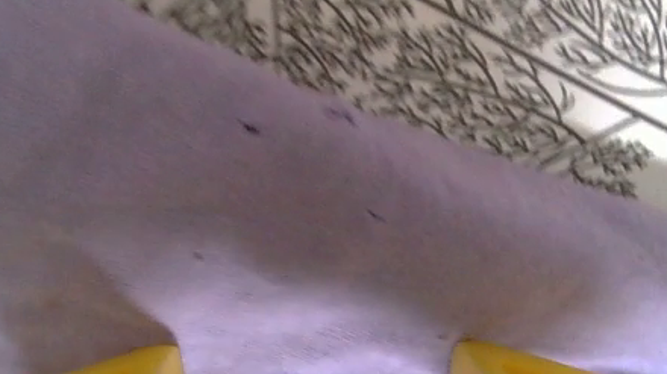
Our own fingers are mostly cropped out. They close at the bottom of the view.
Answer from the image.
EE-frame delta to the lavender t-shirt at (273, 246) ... 0.01 m left, 0.02 m up and 0.00 m forward
